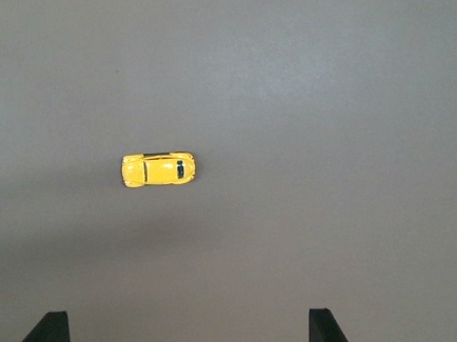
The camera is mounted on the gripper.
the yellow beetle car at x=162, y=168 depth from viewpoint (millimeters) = 565
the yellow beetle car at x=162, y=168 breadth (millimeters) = 43
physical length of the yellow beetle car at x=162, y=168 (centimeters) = 10.3
